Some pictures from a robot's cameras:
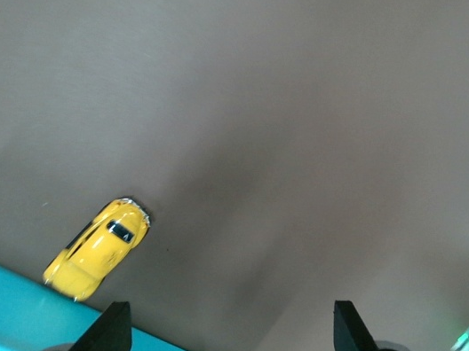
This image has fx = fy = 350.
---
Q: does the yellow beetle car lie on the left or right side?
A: left
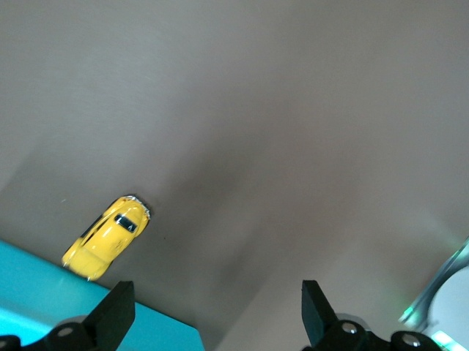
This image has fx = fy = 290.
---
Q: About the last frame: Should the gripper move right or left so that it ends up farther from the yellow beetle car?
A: right
